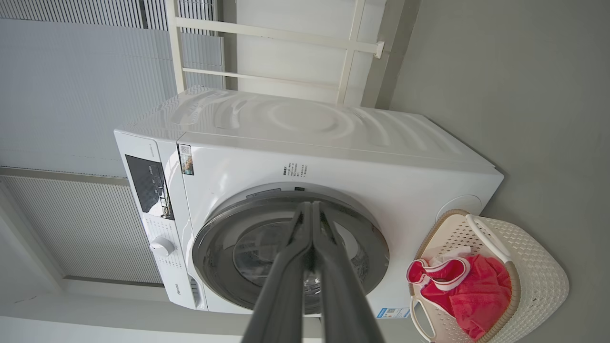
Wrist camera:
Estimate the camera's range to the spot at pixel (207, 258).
roughly 53.4 cm
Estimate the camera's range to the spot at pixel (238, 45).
roughly 108.6 cm
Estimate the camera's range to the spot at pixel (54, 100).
roughly 114.7 cm
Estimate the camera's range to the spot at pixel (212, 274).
roughly 56.8 cm
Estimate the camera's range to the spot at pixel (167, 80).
roughly 112.6 cm
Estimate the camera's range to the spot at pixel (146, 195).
roughly 47.8 cm
